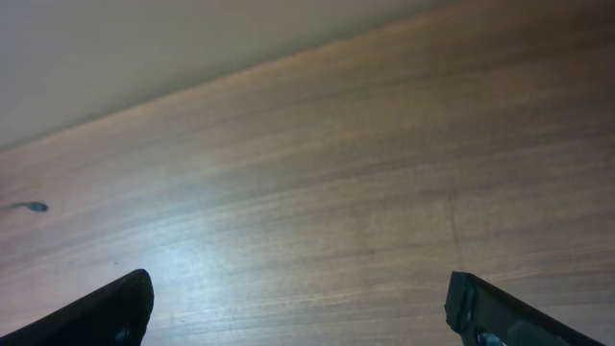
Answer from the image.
proximity winner the spot at pixel (159, 107) vs the spot at pixel (123, 55): the spot at pixel (123, 55)
camera-to-spot at pixel (244, 274) distance: 41.2 centimeters
sensor-to-spot at pixel (526, 248) distance: 33.3 centimeters
nearest pick (the spot at pixel (542, 28), the spot at pixel (54, 200)): the spot at pixel (542, 28)
the spot at pixel (576, 165) distance from lens: 34.6 centimeters
the spot at pixel (123, 55) distance from the spot at pixel (526, 248): 60.7 centimeters
Distance (the spot at pixel (576, 165), the spot at pixel (542, 28)): 19.5 centimeters
